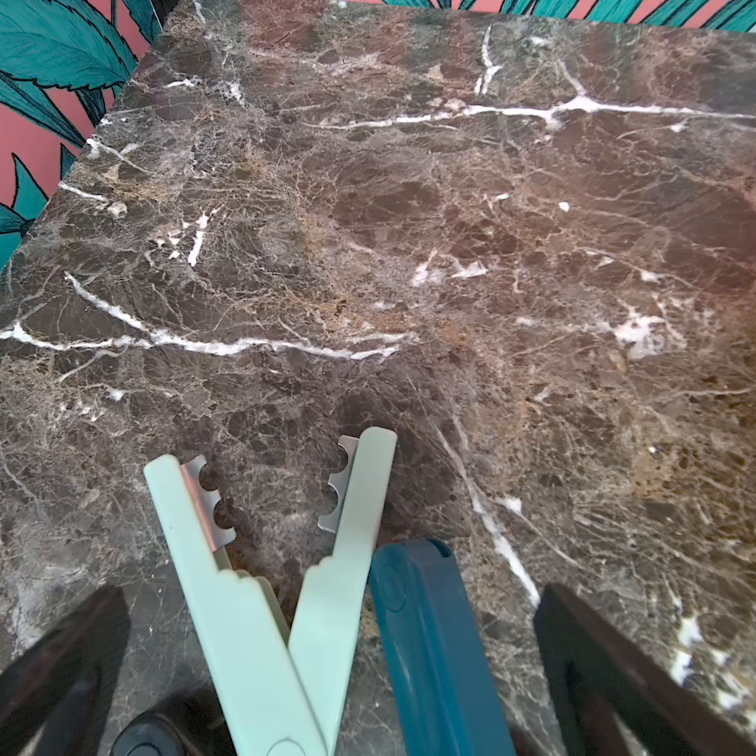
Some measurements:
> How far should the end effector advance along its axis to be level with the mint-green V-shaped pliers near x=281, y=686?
Estimated 3.1 cm.
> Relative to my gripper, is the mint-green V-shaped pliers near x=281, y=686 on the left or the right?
left
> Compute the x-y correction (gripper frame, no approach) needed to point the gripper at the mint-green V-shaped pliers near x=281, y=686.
You'd move 1.7 cm left and 8.7 cm down.
